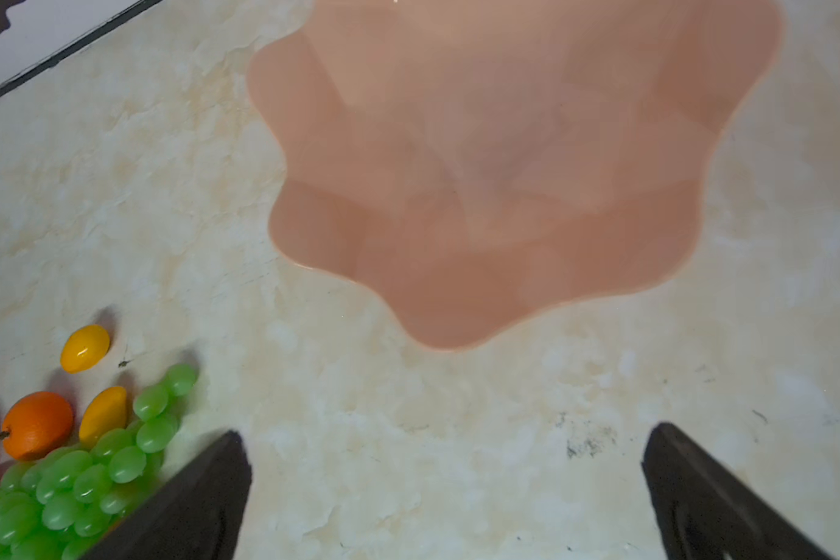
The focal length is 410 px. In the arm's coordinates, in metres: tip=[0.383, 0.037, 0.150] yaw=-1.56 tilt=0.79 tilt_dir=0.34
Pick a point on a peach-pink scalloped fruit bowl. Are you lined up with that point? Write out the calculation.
Peach-pink scalloped fruit bowl: at (511, 122)
Where the gripper would land if lowered straight down: (530, 393)
Gap right in the picture ≈ -0.005 m
Gap up in the picture ≈ 0.152 m
Picture right, in the arm's axes = (cos(yaw), sin(yaw)) = (cos(-1.56), sin(-1.56)) = (0.011, -1.000)
Picture up, in the arm's axes = (-sin(yaw), cos(yaw)) = (1.000, 0.011)
Move = gap right × picture right + gap up × picture up = -0.005 × (0.011, -1.000) + 0.152 × (1.000, 0.011) = (0.152, 0.007) m
Target = tip + move = (0.383, 0.037) + (0.152, 0.007) = (0.535, 0.044) m
Length of the move = √(0.152² + 0.007²) = 0.152 m
Lined up (within 0.02 m)? 0.152 ≥ 0.02, so no
